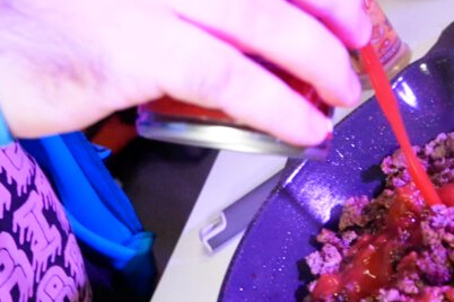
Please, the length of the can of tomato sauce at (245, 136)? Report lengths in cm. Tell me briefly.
10.6 centimeters.

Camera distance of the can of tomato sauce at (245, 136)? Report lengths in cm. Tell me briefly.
Roughly 39.8 centimeters from the viewpoint.

